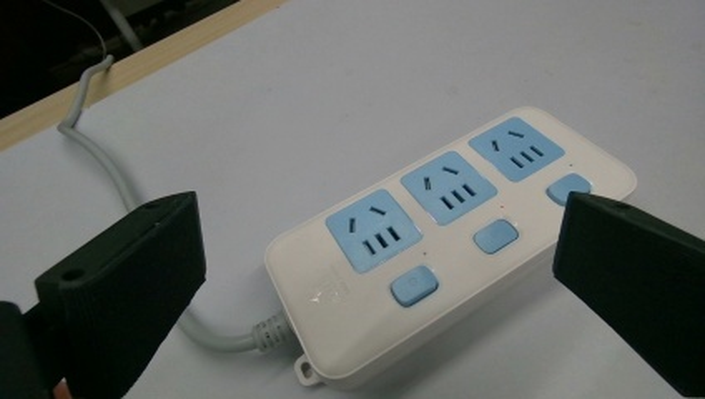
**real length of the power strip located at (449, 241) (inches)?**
It measures roughly 6 in.

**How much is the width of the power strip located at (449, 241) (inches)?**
3 in

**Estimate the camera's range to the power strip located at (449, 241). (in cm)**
Around 16 cm.

